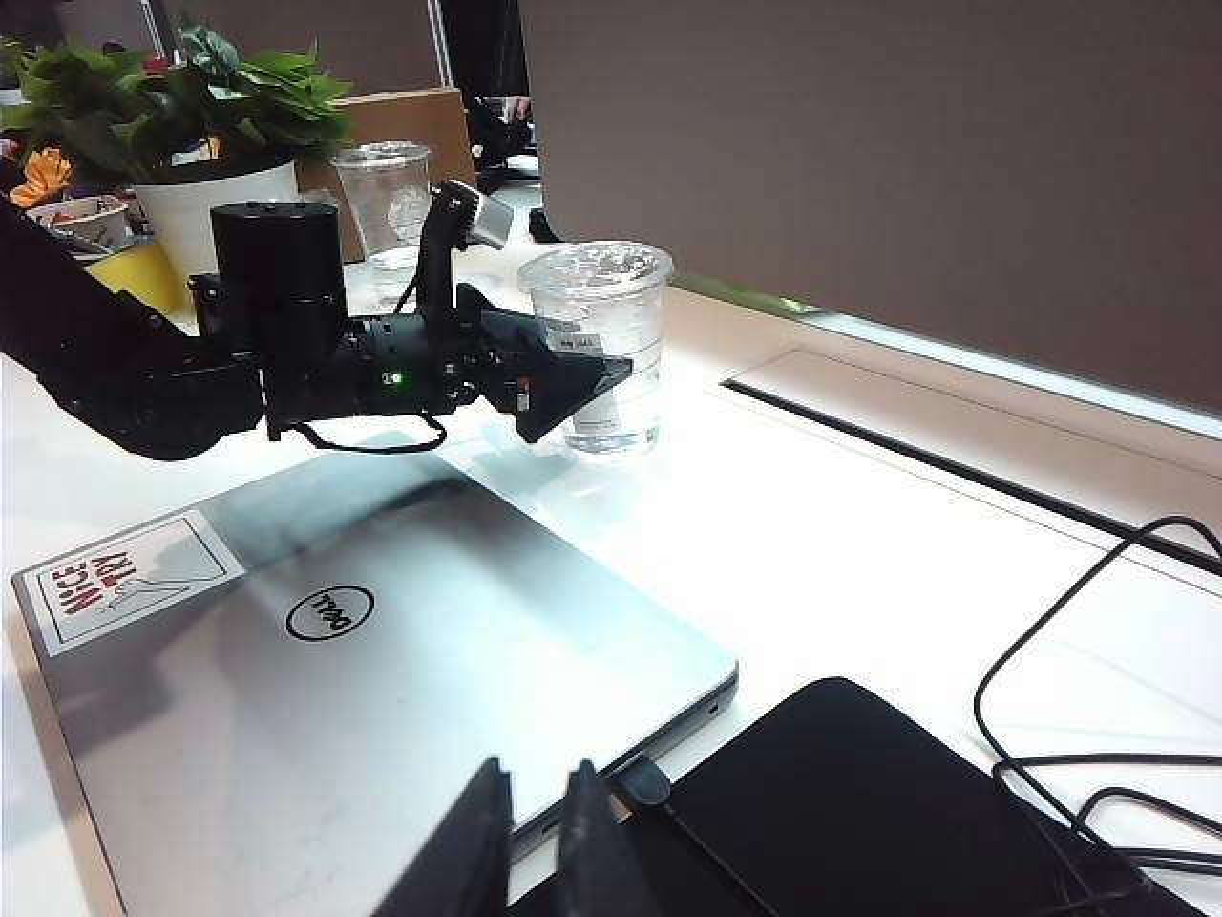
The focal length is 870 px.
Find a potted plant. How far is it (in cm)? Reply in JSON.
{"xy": [205, 132], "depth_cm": 87.0}
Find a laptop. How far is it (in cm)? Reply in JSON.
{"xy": [287, 663], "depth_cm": 38.5}
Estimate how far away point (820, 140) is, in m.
0.662
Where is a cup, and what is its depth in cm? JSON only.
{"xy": [596, 291], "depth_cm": 50.1}
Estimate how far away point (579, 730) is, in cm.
33.5
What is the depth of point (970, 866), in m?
0.288
